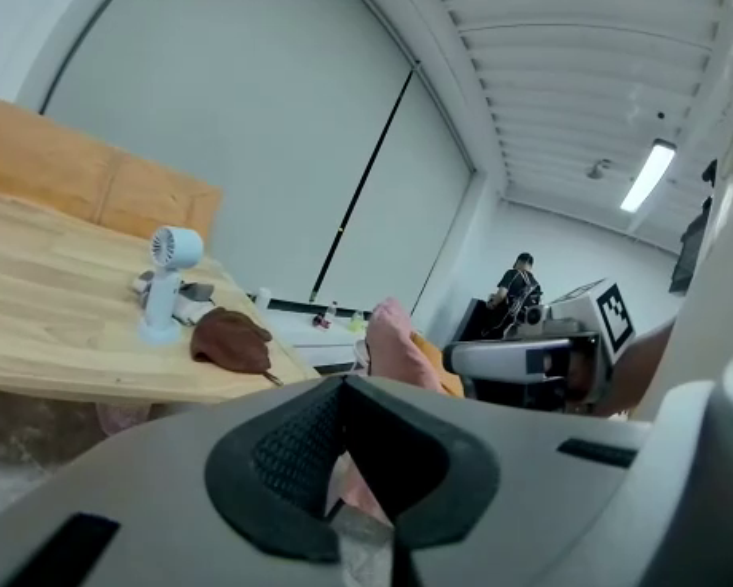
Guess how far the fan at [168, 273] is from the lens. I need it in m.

It's about 0.277 metres away.

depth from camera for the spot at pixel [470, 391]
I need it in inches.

8.7 inches or so.

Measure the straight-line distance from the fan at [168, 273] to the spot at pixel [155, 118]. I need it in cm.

I get 95.9 centimetres.

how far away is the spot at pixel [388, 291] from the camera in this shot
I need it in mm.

About 2377 millimetres from the camera.

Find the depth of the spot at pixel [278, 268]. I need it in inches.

Approximately 54.5 inches.

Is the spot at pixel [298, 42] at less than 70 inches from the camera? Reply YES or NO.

YES.

